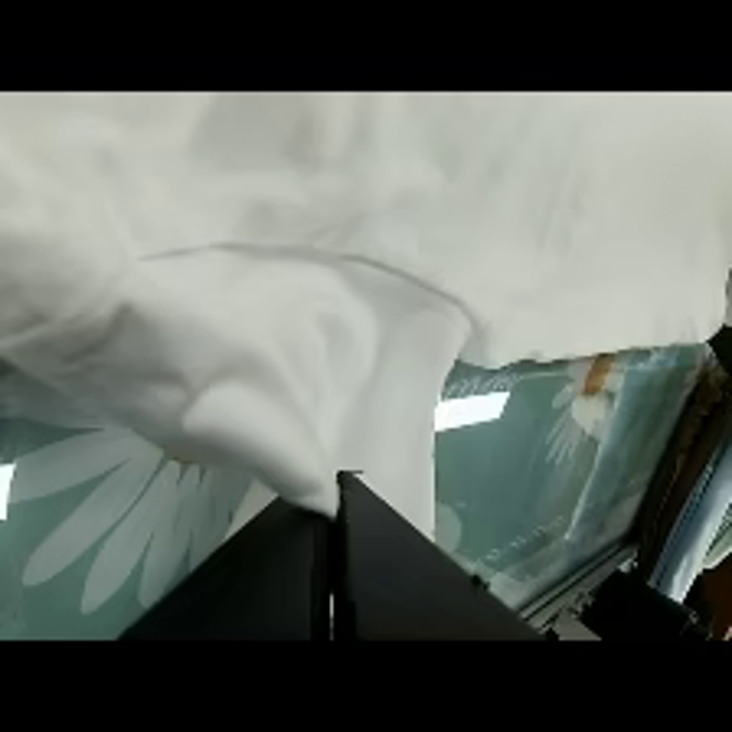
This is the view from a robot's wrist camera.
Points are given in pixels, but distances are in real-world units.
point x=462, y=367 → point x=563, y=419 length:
156 millimeters
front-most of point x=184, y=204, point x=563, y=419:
Point x=184, y=204
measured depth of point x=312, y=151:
191 millimeters
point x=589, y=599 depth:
658 millimeters
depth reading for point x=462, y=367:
312 millimeters
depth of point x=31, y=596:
180 millimeters
